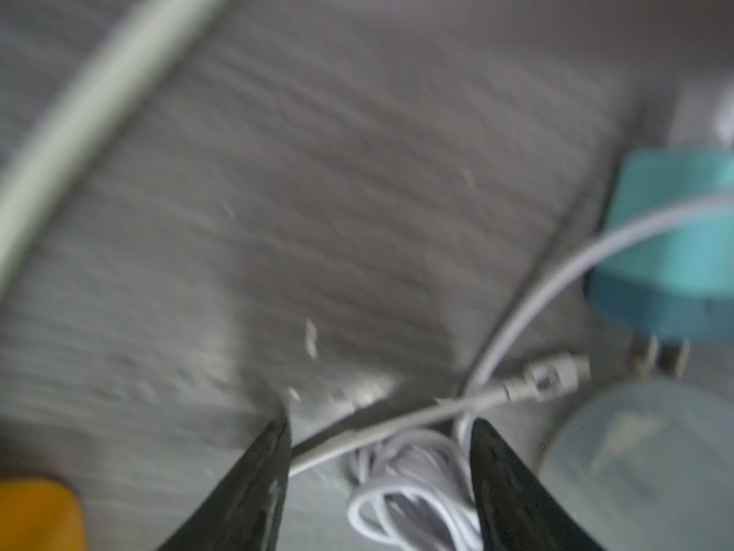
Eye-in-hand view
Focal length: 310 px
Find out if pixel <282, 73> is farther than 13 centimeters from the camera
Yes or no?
No.
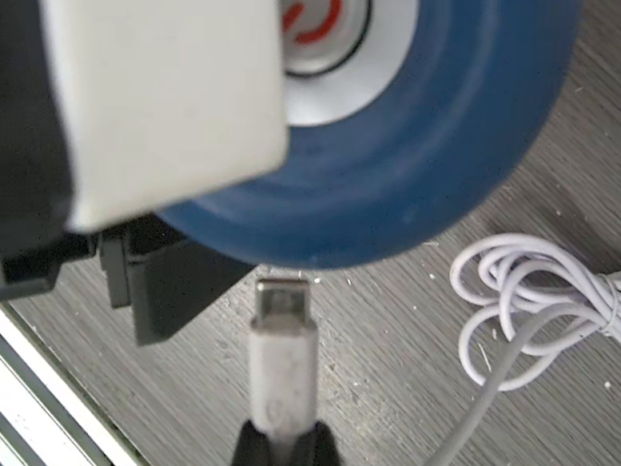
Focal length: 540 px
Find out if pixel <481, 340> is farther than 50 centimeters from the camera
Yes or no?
No.
